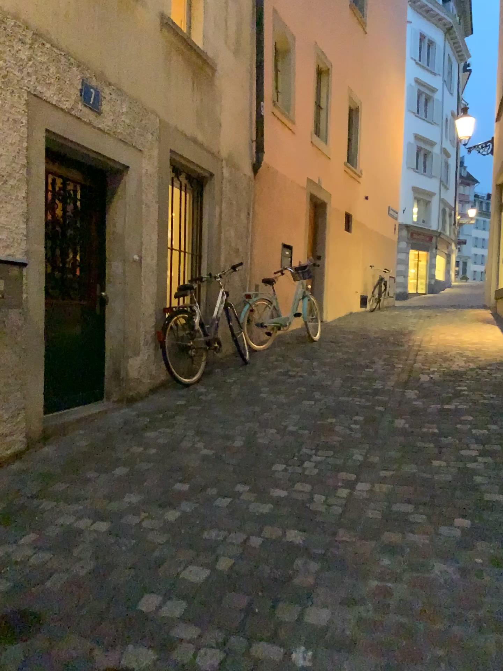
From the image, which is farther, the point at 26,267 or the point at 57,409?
the point at 57,409

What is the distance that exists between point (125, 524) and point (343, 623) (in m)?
1.10

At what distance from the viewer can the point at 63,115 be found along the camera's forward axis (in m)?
3.64

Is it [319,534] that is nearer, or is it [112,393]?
[319,534]

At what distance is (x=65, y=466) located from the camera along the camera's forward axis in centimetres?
319

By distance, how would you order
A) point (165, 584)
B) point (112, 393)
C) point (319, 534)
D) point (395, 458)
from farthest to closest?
point (112, 393) > point (395, 458) > point (319, 534) > point (165, 584)

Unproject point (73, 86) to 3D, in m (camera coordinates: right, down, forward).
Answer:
(-1.18, -1.61, 3.72)

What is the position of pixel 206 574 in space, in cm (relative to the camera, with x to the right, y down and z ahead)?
(-17, 94, 212)

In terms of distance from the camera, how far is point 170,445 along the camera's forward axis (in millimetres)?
3516

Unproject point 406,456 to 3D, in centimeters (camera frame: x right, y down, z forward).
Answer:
(91, 75, 327)

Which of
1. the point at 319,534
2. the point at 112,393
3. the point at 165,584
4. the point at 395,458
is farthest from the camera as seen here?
the point at 112,393

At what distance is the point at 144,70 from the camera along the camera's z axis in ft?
15.1

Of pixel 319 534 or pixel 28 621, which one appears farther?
pixel 319 534

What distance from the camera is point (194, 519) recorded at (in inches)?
101

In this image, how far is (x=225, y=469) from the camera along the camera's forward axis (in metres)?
3.14

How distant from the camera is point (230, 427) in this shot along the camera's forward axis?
3855 millimetres

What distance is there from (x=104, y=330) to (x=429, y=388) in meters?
2.74

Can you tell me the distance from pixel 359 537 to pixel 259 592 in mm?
575

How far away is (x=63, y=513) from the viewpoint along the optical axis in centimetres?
262

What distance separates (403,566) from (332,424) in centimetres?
173

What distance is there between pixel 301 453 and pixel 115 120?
2.82 m

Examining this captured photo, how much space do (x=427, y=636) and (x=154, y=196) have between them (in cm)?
394

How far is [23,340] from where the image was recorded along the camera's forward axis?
338cm
